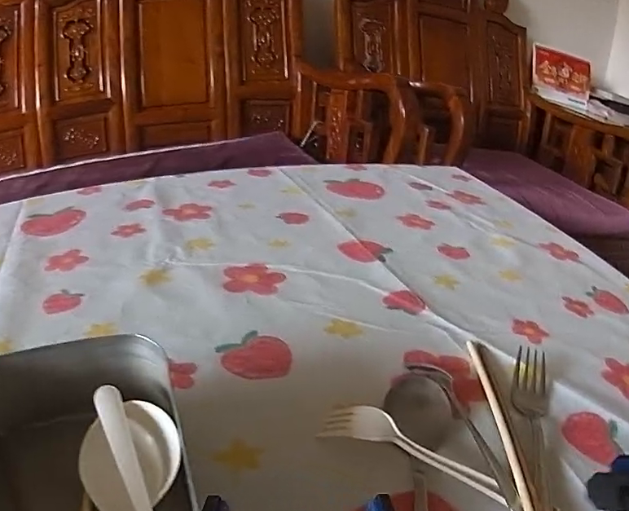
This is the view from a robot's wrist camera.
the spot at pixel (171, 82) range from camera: 1.227 m
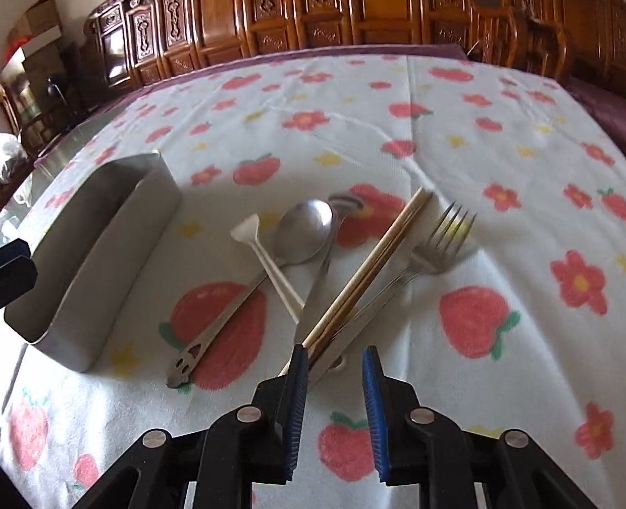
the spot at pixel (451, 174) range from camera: 0.253 m
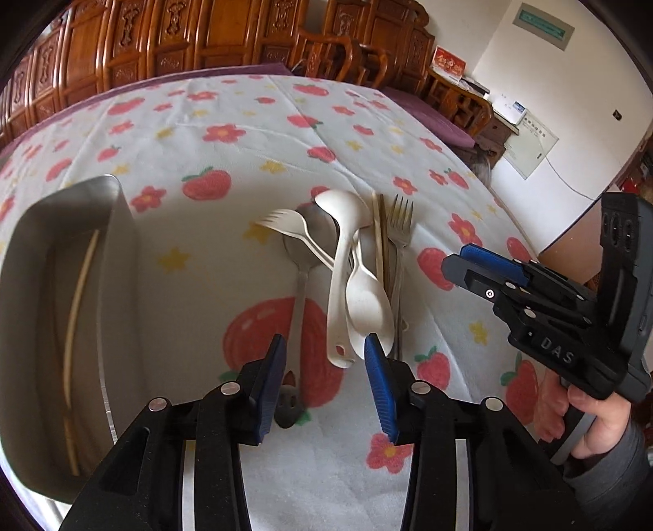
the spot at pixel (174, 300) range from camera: 0.149 m
